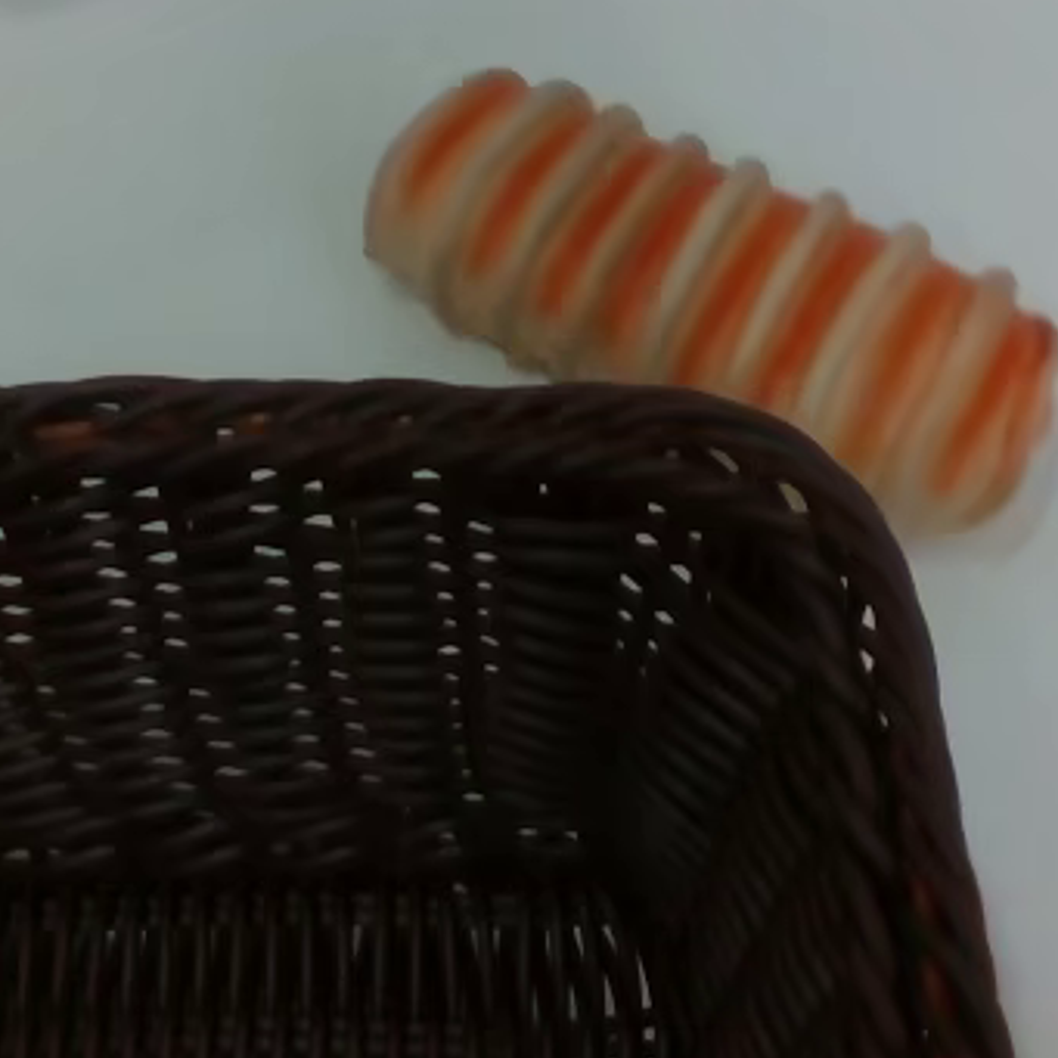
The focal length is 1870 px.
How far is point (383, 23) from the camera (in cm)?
44.9
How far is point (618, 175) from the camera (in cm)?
36.6
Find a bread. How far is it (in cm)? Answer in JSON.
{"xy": [730, 293], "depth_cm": 35.2}
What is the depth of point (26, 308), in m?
0.390
